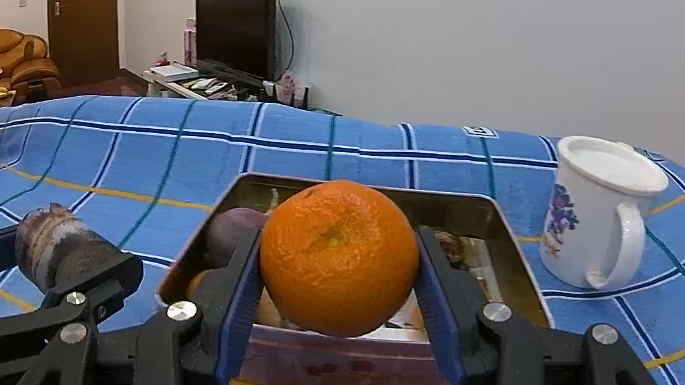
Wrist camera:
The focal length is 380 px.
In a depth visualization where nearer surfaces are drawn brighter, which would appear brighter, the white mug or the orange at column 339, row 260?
the orange
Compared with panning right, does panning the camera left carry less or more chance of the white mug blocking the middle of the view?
less
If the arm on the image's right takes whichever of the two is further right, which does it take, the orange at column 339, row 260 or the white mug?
the white mug
